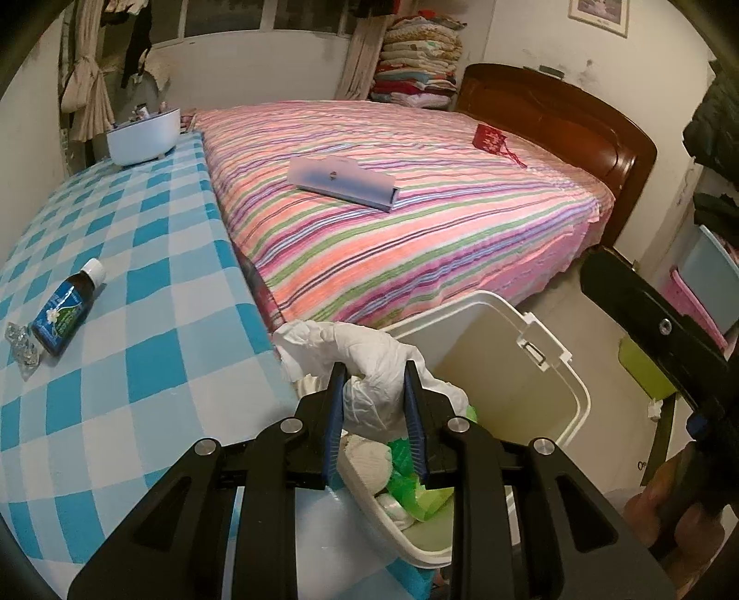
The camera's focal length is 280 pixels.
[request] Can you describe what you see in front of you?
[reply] My gripper is holding a crumpled white item over an open bin, beside a table with a blue and white checked cloth and a bed with a striped cover.
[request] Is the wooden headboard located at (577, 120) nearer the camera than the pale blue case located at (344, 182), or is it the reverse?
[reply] the pale blue case
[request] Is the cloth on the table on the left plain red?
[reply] No, it has a blue and white checked pattern.
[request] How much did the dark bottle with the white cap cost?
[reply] I can't tell its price.
